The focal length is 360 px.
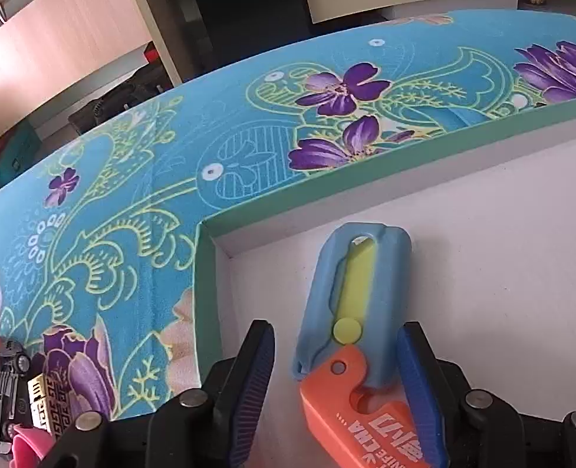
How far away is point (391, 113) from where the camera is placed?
0.718 ft

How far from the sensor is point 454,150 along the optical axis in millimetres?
162

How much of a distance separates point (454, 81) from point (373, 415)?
0.740ft

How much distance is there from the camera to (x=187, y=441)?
6.4cm

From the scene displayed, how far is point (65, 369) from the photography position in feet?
0.585

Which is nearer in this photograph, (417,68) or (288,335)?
(288,335)

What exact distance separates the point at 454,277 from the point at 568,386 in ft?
0.233

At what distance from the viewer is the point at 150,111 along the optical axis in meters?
0.297

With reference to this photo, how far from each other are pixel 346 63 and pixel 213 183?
143 millimetres

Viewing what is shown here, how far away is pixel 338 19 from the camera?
1192 millimetres

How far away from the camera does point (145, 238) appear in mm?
214

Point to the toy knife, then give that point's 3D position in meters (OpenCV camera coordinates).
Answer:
(365,344), at (0.027, 0.040, 0.123)

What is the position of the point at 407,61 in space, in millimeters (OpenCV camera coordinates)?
(89, -135, 246)

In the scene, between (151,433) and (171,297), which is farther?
(171,297)

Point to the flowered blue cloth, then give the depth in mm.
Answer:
(118, 195), 242 mm

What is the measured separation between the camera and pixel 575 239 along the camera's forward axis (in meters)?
0.134

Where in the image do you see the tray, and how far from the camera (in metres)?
(443,160), 0.166 metres

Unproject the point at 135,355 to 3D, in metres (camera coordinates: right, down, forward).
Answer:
(-0.081, 0.063, 0.171)

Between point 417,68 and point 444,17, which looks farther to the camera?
point 444,17

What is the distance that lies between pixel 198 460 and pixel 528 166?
20.1 centimetres
